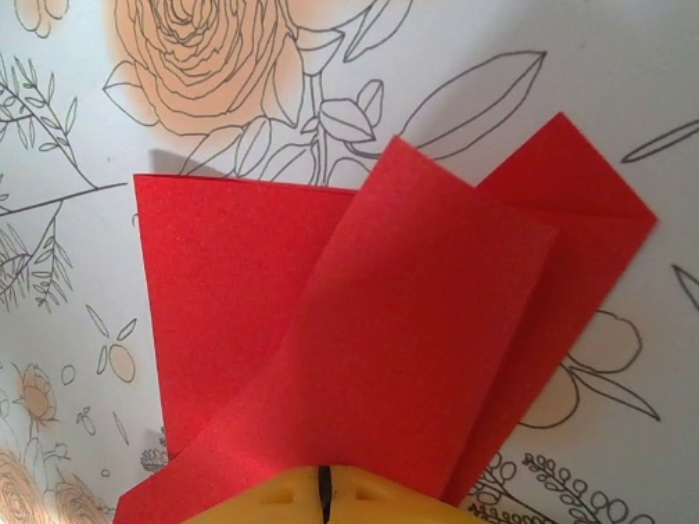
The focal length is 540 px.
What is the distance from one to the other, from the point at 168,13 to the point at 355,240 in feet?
0.167

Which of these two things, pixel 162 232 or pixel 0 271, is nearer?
pixel 162 232

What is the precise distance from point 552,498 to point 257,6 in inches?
3.19

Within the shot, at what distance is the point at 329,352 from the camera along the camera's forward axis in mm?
83

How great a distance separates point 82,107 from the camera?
107mm

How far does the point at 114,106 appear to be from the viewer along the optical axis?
0.102m

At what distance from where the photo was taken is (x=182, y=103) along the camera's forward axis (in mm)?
92

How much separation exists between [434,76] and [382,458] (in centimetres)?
5.5

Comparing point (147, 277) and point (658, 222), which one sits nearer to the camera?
point (658, 222)

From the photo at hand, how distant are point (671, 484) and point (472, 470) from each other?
0.024 meters

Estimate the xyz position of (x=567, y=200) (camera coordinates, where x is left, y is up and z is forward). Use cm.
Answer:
(-2.5, 0.7, 6.4)

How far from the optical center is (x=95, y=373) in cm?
12.6

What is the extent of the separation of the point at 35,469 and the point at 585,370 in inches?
6.41

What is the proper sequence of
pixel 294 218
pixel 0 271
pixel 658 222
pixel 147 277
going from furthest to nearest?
pixel 0 271 > pixel 147 277 > pixel 294 218 > pixel 658 222

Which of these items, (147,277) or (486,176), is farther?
(147,277)

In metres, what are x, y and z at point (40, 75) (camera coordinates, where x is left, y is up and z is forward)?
(0.065, 0.039, 0.112)

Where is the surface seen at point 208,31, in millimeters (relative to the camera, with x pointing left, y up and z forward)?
(22, 37, 86)

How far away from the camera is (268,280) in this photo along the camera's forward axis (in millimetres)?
89

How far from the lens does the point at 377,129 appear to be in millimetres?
75

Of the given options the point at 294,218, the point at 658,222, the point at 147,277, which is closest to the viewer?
the point at 658,222

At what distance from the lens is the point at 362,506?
7.4 centimetres

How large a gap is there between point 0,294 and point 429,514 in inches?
5.20

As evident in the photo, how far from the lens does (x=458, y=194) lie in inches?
2.68
